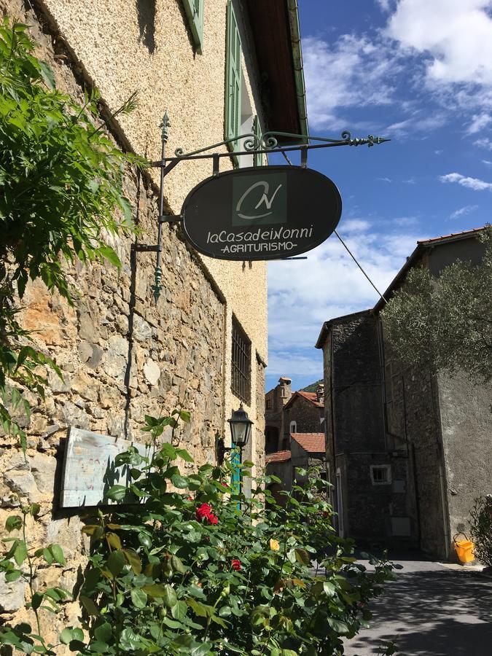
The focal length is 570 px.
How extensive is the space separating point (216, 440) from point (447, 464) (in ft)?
30.3

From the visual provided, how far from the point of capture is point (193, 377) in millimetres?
5031

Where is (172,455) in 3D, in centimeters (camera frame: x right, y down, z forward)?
(-33, 57, 257)

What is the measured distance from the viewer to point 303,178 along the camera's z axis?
3.55 m

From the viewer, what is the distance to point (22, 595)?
87.1 inches

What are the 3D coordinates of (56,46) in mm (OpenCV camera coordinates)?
(-905, -1345, 2717)

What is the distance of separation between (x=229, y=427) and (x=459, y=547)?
28.3 ft

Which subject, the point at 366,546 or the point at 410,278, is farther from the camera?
the point at 366,546

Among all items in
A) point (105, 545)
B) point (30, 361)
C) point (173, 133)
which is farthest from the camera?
point (173, 133)

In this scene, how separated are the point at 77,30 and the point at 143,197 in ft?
3.62

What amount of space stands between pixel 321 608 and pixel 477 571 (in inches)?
414

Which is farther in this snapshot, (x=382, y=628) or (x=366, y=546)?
(x=366, y=546)

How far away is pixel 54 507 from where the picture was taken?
8.19 feet

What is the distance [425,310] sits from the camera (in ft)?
36.7

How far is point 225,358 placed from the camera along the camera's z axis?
637 centimetres

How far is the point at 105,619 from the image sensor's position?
6.12ft

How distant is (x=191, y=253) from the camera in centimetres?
496

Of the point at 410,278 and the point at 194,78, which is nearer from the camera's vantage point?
the point at 194,78

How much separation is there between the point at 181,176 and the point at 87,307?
2105mm

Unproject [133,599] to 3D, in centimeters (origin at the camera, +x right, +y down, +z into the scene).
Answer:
(-37, 89, 186)

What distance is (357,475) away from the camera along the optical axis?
17.2 m

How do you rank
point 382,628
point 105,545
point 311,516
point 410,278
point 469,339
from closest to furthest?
point 105,545, point 311,516, point 382,628, point 469,339, point 410,278

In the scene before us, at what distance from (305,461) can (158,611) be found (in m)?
24.9
